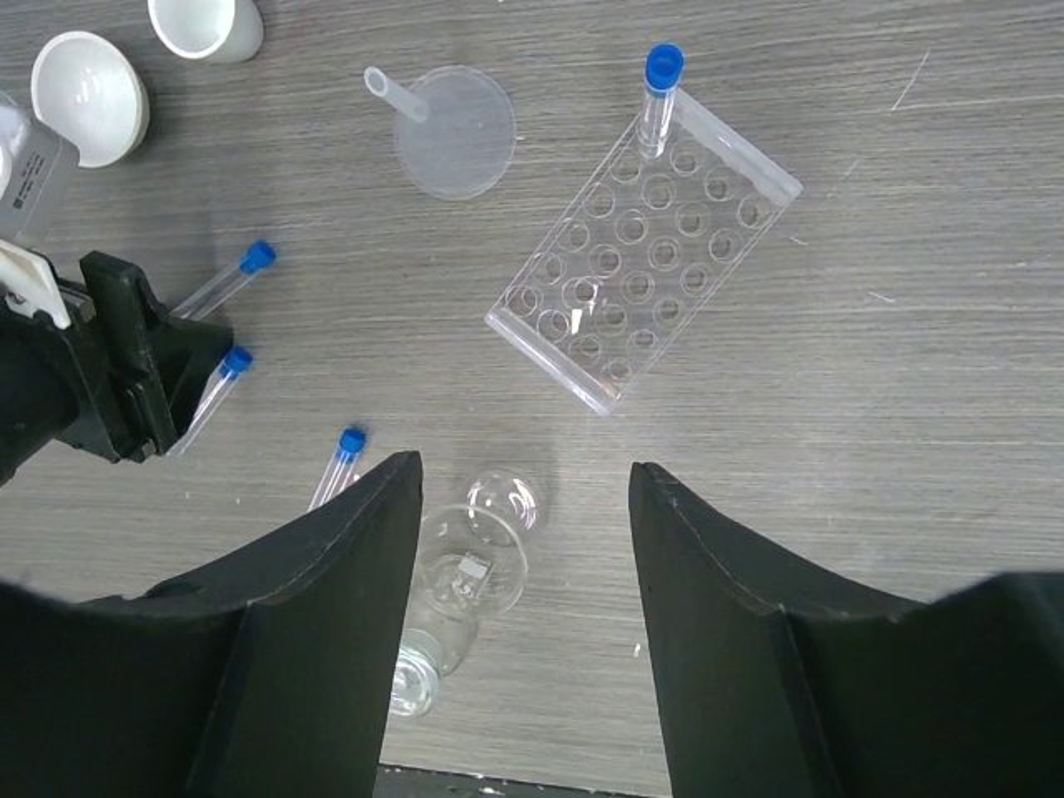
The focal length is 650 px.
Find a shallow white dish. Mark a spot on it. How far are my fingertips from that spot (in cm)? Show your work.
Where the fingertips would meet: at (522, 477), depth ≈ 14.9 cm
Shallow white dish: at (87, 90), depth ≈ 34.1 cm
Forward = object depth − fingertip depth = 34.1 − 14.9 = 19.2 cm
Right of the fingertips ≈ -23.4 cm
Down from the fingertips ≈ -18.1 cm
Total distance = √(forward² + right² + down²) = √(19.2² + (-23.4)² + (-18.1)²) = 35.3 cm
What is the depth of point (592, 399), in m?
0.307
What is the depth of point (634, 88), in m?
0.308
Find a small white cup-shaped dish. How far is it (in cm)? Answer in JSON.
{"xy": [220, 32], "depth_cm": 31.6}
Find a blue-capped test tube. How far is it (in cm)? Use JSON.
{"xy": [260, 256], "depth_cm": 34.8}
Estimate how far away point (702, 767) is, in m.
0.088
